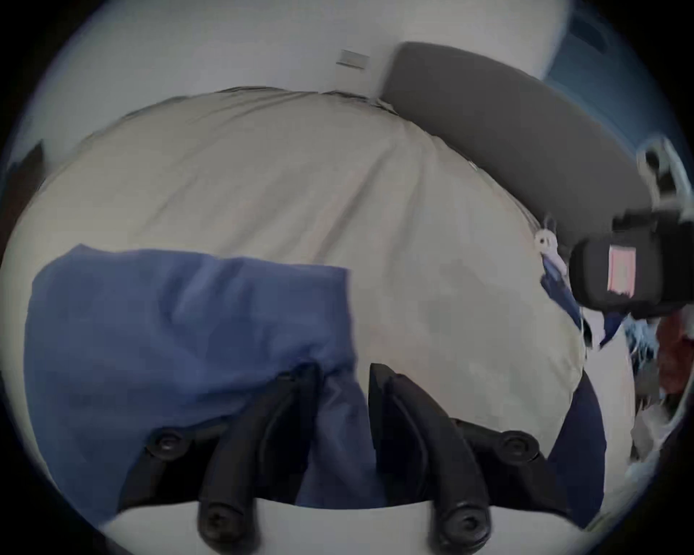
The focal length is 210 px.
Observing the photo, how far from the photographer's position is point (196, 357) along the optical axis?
0.323ft

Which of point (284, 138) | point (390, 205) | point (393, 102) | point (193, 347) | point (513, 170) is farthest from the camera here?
point (393, 102)

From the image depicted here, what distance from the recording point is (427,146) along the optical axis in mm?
474

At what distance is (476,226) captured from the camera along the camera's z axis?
0.276 m

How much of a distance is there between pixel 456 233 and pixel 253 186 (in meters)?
0.259

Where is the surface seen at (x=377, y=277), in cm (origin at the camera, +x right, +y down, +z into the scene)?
(2.5, -0.1, 16.9)

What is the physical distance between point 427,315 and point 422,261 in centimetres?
5.8

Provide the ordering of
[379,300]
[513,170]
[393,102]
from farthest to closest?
[393,102] > [513,170] > [379,300]

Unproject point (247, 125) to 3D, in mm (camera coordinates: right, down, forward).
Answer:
(-225, -346, 343)

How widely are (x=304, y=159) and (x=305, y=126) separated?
199mm

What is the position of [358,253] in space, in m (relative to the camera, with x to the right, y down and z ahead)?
(0.009, -0.021, 0.178)

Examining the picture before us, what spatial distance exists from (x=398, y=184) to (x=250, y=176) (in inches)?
8.08

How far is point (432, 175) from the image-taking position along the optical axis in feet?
1.137

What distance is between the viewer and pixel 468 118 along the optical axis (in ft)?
1.778

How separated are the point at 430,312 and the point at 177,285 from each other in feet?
0.658

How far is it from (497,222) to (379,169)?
24.7 centimetres

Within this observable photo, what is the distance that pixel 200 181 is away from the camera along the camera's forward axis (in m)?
0.198

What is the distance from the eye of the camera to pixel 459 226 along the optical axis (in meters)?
0.256

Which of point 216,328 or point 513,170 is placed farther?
point 513,170

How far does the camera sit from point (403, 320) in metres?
0.152

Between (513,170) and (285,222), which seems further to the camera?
(513,170)

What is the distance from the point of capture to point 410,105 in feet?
2.415

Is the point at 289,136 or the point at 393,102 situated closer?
the point at 289,136
